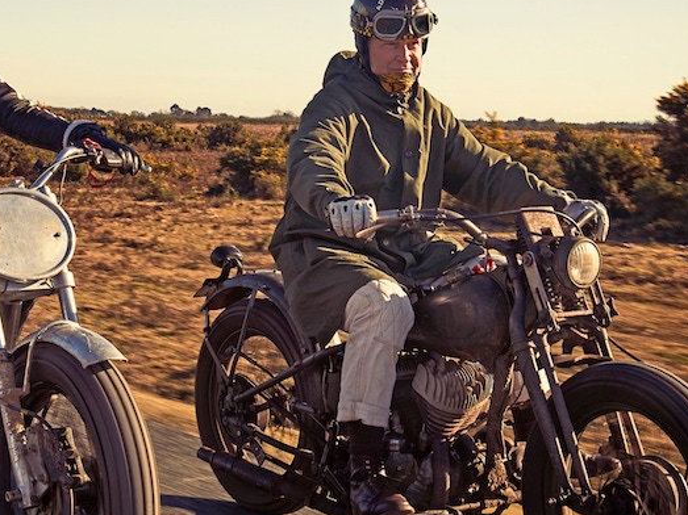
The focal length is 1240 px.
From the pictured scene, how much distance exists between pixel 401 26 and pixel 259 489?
78.8 inches

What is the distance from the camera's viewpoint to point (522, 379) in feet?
14.1

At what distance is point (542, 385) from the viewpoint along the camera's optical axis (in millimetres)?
4153

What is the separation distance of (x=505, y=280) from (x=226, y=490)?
74.0 inches

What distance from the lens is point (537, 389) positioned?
4.12m

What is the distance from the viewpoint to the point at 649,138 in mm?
51326

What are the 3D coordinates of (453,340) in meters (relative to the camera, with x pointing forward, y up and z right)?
(4.40, -0.30, 0.39)

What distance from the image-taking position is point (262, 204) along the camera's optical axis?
2221cm

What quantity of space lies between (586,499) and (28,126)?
9.32 feet

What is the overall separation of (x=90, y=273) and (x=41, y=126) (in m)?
8.71

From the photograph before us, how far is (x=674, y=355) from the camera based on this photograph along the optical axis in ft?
30.8

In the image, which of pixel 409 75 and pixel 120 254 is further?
pixel 120 254

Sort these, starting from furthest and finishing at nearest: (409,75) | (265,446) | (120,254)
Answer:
(120,254) > (265,446) > (409,75)

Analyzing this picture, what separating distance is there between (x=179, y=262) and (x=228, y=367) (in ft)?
30.6

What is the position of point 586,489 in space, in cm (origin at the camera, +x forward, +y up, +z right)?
(408, -76, 79)

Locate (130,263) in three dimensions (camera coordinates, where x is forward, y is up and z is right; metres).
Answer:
(14.65, -0.07, -2.54)

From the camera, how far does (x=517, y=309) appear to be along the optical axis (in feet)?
13.9

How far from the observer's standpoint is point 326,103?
510 cm

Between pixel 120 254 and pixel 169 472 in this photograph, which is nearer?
pixel 169 472

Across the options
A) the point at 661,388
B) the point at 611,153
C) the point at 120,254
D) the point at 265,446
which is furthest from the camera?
the point at 611,153

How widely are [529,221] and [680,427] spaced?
0.89 metres

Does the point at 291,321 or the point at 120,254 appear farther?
the point at 120,254

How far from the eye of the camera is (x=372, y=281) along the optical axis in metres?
4.51
